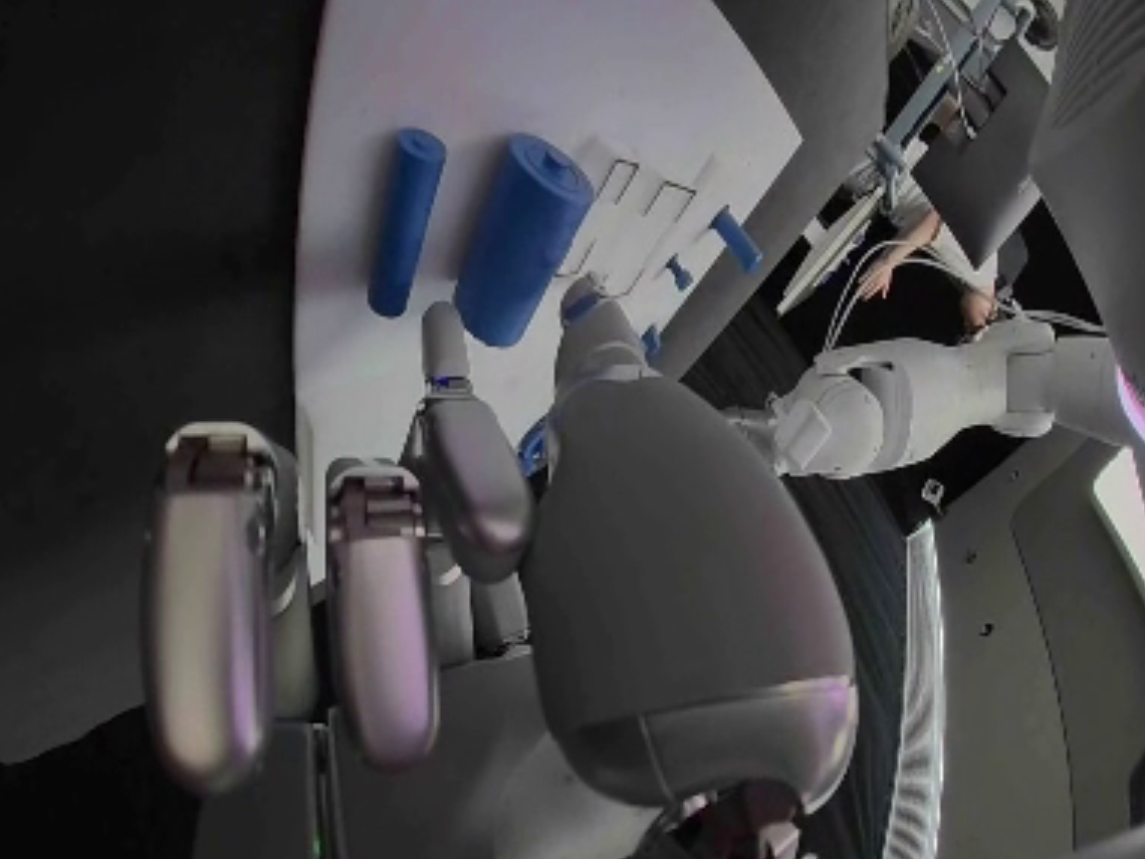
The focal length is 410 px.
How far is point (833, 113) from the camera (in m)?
0.30
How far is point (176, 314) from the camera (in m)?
0.09
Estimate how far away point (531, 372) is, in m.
0.29
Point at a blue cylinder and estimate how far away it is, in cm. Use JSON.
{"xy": [537, 200], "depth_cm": 11.8}
